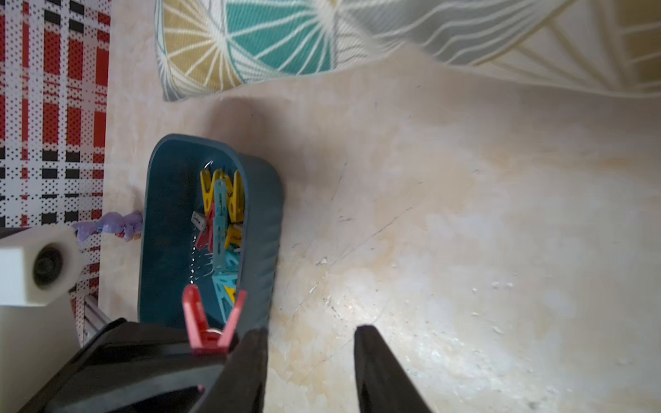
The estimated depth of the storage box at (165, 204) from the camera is 320 mm.
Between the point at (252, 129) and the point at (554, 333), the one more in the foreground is the point at (554, 333).
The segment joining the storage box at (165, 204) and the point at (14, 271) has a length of 216 mm.
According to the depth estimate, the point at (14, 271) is 114 mm from the camera.
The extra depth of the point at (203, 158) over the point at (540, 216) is 138 mm.
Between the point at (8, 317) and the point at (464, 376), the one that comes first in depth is the point at (8, 317).
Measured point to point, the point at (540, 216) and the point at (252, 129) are 264 mm apart.
